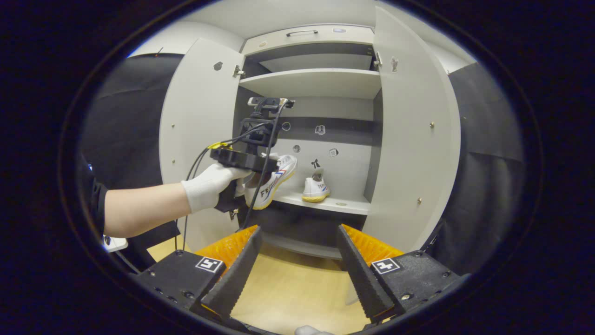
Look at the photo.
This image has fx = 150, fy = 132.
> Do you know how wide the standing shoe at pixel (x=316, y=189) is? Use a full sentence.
The width of the standing shoe at pixel (x=316, y=189) is 7 cm.
